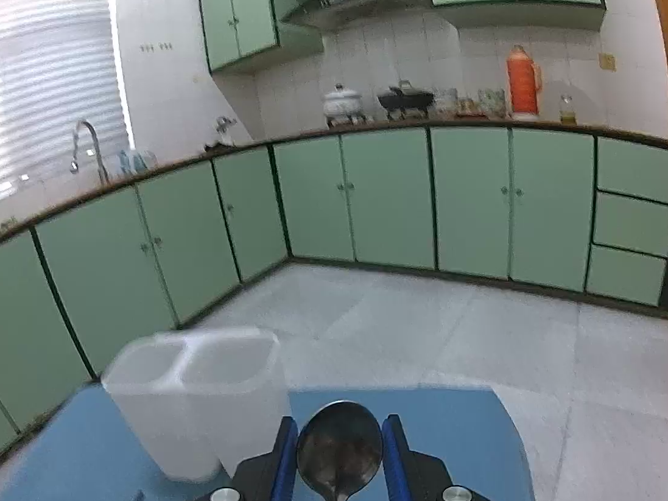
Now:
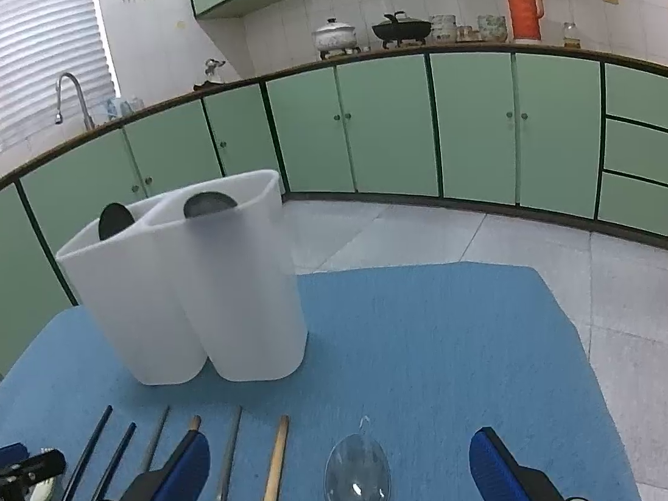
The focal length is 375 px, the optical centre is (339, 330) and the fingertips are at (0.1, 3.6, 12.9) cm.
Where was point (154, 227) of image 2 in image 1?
[187, 388]
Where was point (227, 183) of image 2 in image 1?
[240, 345]
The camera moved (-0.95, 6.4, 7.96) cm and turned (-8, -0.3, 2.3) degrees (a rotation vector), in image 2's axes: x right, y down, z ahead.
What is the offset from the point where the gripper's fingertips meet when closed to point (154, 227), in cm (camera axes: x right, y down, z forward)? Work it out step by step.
Match in image 1: (187, 388)
Lens distortion: too large to triangulate
Estimated depth ≈ 17.3 cm
Right of the camera ≈ -9.6 cm
Down from the camera ≈ -5.3 cm
Offset = (right, down, depth) − fingertips = (-9.6, -5.3, 17.3) − (0.1, 3.6, 12.9) = (-9.7, -8.9, 4.4) cm
Is that point where the fingertips would close? no
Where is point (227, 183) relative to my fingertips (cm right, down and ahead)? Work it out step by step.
Match in image 1: (240, 345)
Lens distortion: too large to triangulate
Estimated depth ≈ 22.4 cm
Right of the camera ≈ -7.3 cm
Down from the camera ≈ -9.6 cm
Offset = (right, down, depth) − fingertips = (-7.3, -9.6, 22.4) − (0.1, 3.6, 12.9) = (-7.4, -13.2, 9.5) cm
Is that point where the fingertips would close? no
